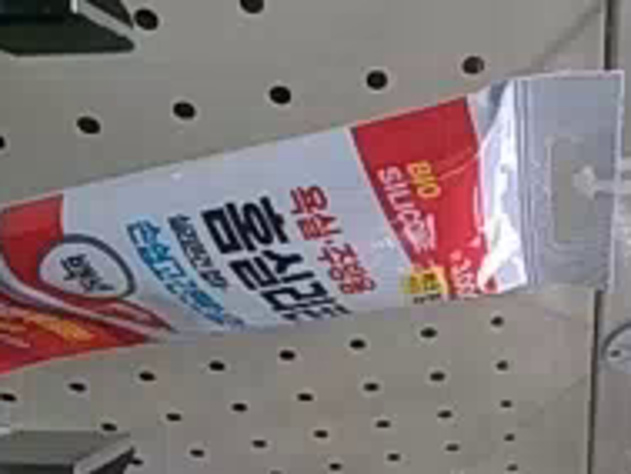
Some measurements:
Please tell me the depth of the spot at pixel 11,348 as seen from the camera. Give it in cm. Number only.
15.1
What is the distance between the camera and the spot at pixel 18,385? Give it in cm. Number only.
31.6
What's the z-distance of the tube at 212,242 from the camera? Give it in cm. Number only.
12.6
How far does the spot at pixel 408,218 lie from the point of view of this shot? Give it in cm. Number only.
12.1
What's the depth to the spot at pixel 298,181? Give it in cm. Number only.
11.9
I need the actual distance from the tube at 212,242 to the spot at pixel 11,348, not the on-screen one. Give it in cm. Number only.
5.1
How far does the spot at pixel 525,108 lie from the point of view of this shot? Give it in cm. Number only.
11.4
The spot at pixel 212,208 — depth? Give it in cm. Number only.
12.3
